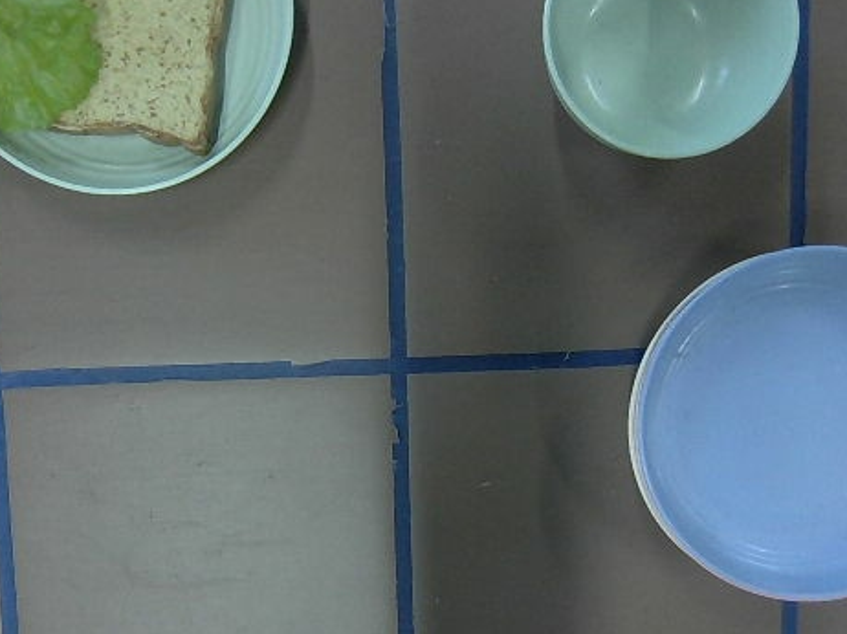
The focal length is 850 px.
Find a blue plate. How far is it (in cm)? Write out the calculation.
Pixel: (800, 416)
Endpoints: (799, 248), (799, 598)
Apparent size = 598 − 248 = 350 px
Physical size ≈ 20.2 cm
Distance = focal length × physical size / apparent size = 850 × 20.2 / 350 = 49.1 cm
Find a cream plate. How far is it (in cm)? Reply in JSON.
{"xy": [120, 162], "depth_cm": 48.2}
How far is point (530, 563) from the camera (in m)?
0.52
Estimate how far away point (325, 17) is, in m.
0.49
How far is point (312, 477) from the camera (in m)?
0.51
